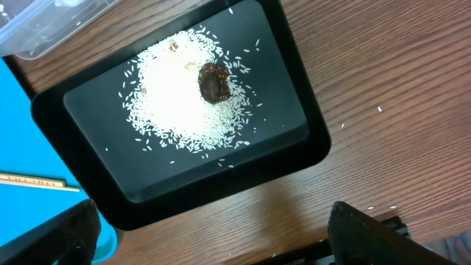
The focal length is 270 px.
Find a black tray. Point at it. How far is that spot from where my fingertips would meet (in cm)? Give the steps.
Where the fingertips would meet: pixel (211, 215), depth ≈ 9.5 cm
Black tray: pixel (143, 189), depth ≈ 34.4 cm
Ahead = object depth - fingertip depth = 34.4 - 9.5 = 24.9 cm
Right of the fingertips ≈ -9.0 cm
Down from the fingertips ≈ 5.8 cm
Straight-line distance = sqrt(ahead^2 + right^2 + down^2) = sqrt(24.9^2 + (-9.0)^2 + 5.8^2) = 27.1 cm
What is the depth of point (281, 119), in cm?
29.8
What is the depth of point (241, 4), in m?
0.261
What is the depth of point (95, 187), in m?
0.317
